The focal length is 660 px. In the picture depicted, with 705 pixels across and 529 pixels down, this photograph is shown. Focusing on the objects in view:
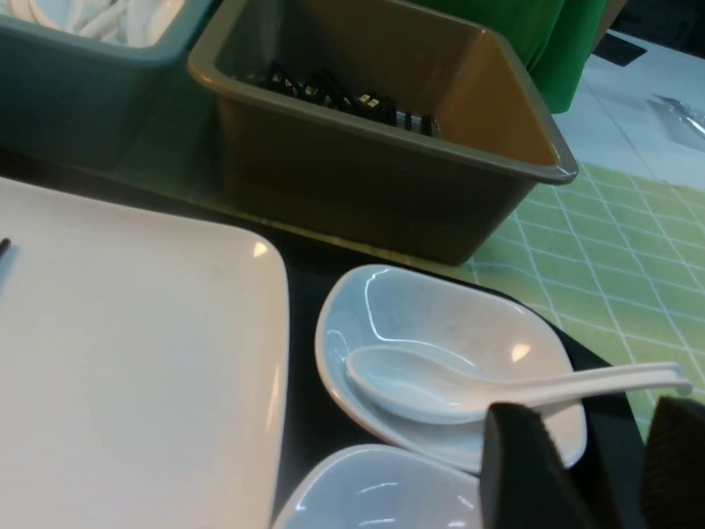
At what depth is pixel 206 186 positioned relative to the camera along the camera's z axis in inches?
16.14

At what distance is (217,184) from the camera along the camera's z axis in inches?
15.94

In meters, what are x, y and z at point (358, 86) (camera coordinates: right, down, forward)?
(0.005, -0.154, 0.581)

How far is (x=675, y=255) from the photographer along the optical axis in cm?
49.3

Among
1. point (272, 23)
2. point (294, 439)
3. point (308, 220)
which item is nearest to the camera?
point (294, 439)

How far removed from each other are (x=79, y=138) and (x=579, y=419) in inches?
11.82

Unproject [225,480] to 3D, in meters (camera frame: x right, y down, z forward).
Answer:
(-0.048, 0.081, 0.249)

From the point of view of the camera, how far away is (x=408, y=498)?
237 millimetres

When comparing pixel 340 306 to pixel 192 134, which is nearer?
pixel 340 306

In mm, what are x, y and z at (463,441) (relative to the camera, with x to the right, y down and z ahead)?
(49, 77, 291)

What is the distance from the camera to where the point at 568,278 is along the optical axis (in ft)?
1.414

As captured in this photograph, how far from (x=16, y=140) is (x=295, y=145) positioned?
163 millimetres

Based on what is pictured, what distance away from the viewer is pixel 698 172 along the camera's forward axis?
0.647 meters

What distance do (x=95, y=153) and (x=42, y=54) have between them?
0.069 metres

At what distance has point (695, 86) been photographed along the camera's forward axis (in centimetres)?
91.4

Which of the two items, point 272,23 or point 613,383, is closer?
point 613,383

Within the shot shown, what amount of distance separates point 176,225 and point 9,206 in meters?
0.081

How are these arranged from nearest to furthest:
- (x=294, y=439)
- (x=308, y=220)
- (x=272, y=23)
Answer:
(x=294, y=439) → (x=308, y=220) → (x=272, y=23)

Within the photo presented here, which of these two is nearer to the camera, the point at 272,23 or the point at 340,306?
the point at 340,306

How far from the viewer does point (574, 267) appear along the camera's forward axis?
446 mm

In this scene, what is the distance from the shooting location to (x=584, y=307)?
40.8cm

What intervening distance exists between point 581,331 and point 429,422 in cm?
13.9

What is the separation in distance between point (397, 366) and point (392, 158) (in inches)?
4.37
